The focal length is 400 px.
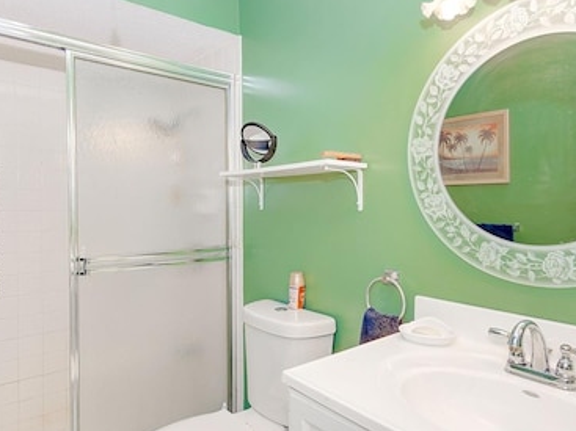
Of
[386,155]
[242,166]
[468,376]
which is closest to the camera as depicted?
[468,376]

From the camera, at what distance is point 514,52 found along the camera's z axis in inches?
42.8

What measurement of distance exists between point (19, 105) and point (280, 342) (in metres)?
1.90

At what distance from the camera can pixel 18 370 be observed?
7.11ft

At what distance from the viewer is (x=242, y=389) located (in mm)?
2076

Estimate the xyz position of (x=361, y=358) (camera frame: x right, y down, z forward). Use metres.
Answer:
(0.20, 0.38, 1.10)

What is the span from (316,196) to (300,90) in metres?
0.47

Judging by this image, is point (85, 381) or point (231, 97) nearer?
point (85, 381)

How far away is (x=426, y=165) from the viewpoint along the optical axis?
1.27 m

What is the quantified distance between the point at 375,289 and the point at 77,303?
118cm

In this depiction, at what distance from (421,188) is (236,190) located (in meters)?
1.05

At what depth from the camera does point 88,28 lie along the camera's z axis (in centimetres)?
189

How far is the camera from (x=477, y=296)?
1167mm

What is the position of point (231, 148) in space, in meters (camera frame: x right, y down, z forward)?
(-0.29, -0.35, 2.07)

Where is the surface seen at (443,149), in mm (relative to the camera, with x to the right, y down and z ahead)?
(475, -203, 1234)

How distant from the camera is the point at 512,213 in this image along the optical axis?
3.63 feet

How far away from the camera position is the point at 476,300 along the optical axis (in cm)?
117

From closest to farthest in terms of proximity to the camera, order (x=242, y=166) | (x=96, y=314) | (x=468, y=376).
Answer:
1. (x=468, y=376)
2. (x=96, y=314)
3. (x=242, y=166)

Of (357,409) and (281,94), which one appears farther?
(281,94)

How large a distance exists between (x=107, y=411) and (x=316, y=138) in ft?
4.71

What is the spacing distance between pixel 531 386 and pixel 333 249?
2.61 ft

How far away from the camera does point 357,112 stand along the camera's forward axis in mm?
1487

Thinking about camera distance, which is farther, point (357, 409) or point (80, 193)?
point (80, 193)
